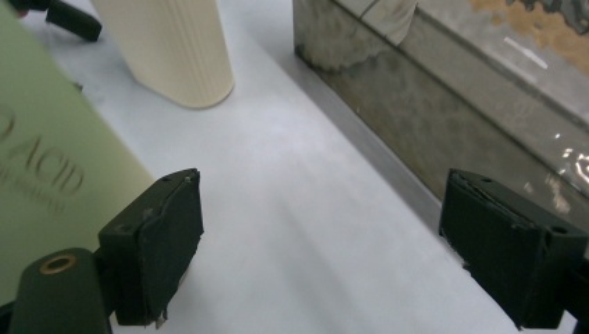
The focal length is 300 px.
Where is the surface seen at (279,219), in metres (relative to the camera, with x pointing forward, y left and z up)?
(0.199, 0.009, -0.035)

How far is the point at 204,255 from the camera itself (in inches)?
7.38

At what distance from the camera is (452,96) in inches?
5.92

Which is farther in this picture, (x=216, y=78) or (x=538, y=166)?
(x=216, y=78)

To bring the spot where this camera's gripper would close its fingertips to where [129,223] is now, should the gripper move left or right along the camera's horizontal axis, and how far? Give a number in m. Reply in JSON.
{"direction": "left", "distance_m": 0.045}

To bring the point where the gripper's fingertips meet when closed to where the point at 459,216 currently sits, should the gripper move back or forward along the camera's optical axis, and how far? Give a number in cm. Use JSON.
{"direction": "back", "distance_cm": 2.7}

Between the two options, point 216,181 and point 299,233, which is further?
point 216,181

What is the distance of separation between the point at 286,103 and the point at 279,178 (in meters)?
0.070

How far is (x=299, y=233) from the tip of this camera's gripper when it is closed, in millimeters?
89

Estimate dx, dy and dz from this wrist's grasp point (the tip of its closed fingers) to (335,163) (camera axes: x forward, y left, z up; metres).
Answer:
(0.107, -0.021, 0.009)

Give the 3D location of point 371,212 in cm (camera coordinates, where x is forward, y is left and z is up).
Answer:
(20.0, -5.1, -3.0)

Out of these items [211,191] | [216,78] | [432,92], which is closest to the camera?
[432,92]

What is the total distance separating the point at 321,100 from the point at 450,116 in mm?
114

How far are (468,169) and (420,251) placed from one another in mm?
58

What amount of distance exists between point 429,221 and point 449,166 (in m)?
0.041

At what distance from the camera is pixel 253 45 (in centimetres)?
28.7

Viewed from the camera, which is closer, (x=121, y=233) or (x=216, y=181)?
(x=121, y=233)

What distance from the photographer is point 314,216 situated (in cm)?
20.0

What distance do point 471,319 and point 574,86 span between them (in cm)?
19.8

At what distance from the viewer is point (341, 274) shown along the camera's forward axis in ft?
0.592

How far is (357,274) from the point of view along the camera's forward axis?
0.180 m

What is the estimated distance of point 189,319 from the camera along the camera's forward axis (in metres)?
0.169

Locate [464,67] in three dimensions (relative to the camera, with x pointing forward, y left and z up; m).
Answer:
(0.147, -0.084, 0.049)

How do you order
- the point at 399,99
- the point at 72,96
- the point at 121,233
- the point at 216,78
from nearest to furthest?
the point at 121,233 < the point at 72,96 < the point at 399,99 < the point at 216,78

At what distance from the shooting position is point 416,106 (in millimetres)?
176

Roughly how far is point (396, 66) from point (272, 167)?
10.5cm

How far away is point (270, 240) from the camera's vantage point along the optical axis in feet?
0.629
